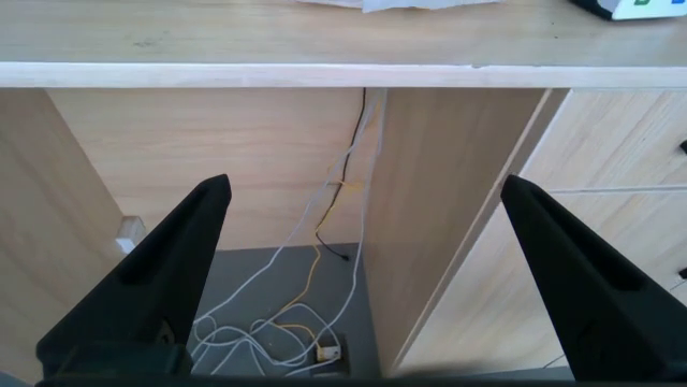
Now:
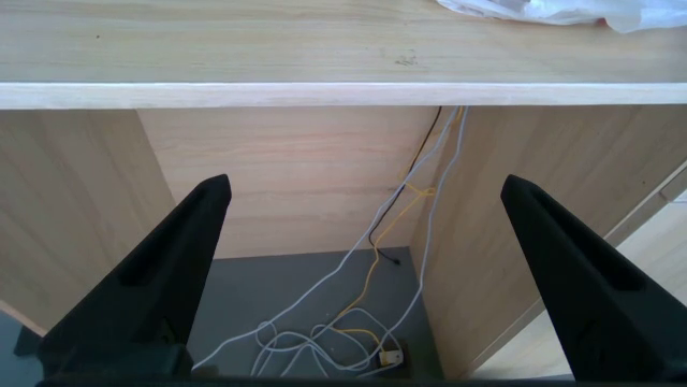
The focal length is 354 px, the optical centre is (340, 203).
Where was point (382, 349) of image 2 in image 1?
[318, 345]
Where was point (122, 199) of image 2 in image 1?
[30, 191]
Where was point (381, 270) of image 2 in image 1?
[326, 266]
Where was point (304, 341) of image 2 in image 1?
[242, 336]
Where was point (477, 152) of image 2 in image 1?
[393, 144]
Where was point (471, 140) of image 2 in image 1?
[390, 133]
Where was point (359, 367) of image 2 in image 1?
[294, 362]
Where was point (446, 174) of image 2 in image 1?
[376, 168]
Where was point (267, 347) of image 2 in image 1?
[204, 342]
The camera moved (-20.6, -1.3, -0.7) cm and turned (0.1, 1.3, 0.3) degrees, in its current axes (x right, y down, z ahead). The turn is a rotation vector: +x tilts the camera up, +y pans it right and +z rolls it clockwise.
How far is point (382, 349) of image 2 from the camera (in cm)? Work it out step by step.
Same point in image 1: (318, 345)
Lens distortion: small
Corrected for the turn = (318, 345) rotated by (-0.1, -1.3, -0.3) degrees = (311, 346)
Disparity in x = 311 − 382 = -71 px
Pixels from centre = 311 − 340 = -29 px
Depth = (focal length × move right − pixels from centre × move ahead) / disparity = (354 × (-20.6) − (-29) × (-0.7)) / (-71) = (-7292.4 − 20.3) / (-71) = -7312.7 / (-71) = 103.0 cm
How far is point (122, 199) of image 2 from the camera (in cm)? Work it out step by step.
Same point in image 1: (30, 191)
Lens distortion: small
Corrected for the turn = (30, 191) rotated by (-0.1, -1.3, -0.3) degrees = (15, 193)
Disparity in x = 15 − 122 = -107 px
Pixels from centre = 15 − 340 = -325 px
Depth = (focal length × move right − pixels from centre × move ahead) / disparity = (354 × (-20.6) − (-325) × (-0.7)) / (-107) = (-7292.4 − 227.5) / (-107) = -7519.9 / (-107) = 70.3 cm
